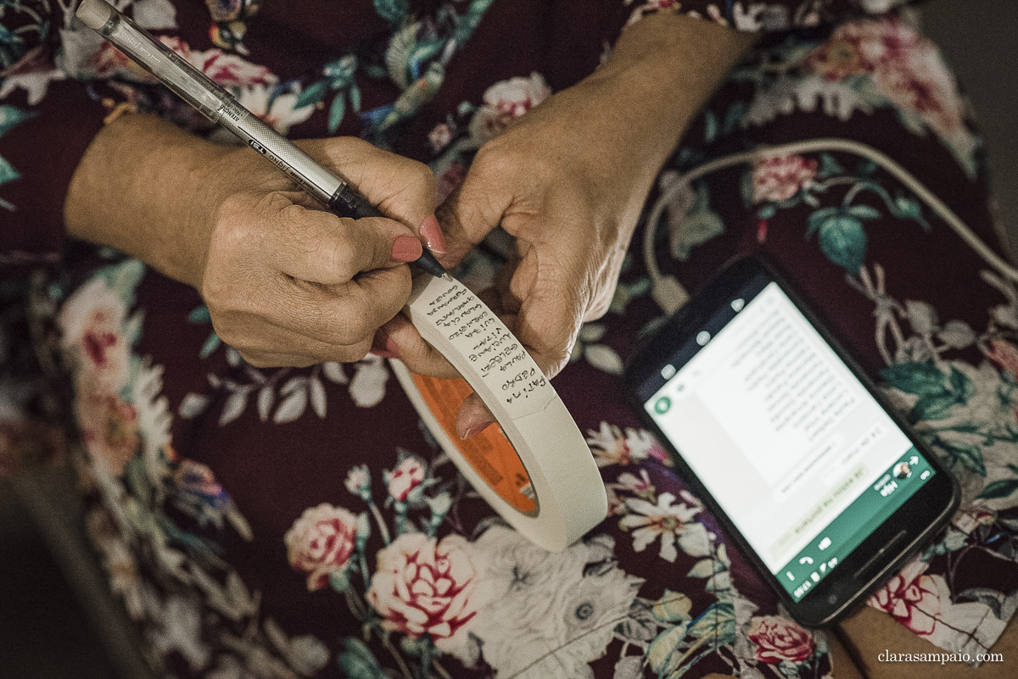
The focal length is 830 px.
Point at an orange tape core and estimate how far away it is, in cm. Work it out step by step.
Position in the image: (479, 445)
Opposite edges: (423, 375), (533, 510)
Size in the image = sqrt((533 - 423)**2 + (510 - 375)**2) = 174 px
Real size ~ 6.8 cm
Distance = focal length * real size / size in the image = 830 * 6.8 / 174 = 32.4 cm
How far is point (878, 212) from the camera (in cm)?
39.7
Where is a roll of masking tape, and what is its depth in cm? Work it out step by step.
Position in the image: (522, 409)
Opposite edges: (416, 277), (577, 537)
Size in the image = sqrt((577 - 416)**2 + (537 - 277)**2) = 306 px
Real size ~ 10.7 cm
Distance = focal length * real size / size in the image = 830 * 10.7 / 306 = 29.0 cm
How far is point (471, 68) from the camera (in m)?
0.369
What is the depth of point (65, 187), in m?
0.355
